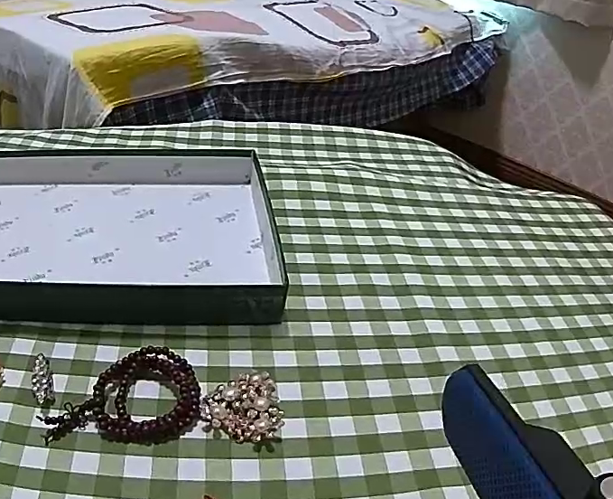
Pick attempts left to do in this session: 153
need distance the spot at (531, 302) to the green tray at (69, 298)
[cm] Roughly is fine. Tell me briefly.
36 centimeters or so.
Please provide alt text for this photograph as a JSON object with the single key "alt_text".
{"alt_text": "An open box and several pieces of jewellery rest on a checked cloth, with a patterned bedspread in the background."}
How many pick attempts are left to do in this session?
There are 153 pick attempts left to do in this session.
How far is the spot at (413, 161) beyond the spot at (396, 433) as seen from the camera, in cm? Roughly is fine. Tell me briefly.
Roughly 38 centimeters farther from the camera.
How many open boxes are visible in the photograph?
There is one open box visible.
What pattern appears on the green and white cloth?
Gingham check
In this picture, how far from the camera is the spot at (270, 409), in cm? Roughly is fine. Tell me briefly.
Its depth is about 32 centimeters.
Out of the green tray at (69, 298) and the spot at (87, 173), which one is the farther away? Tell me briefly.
The spot at (87, 173) lies farther out.
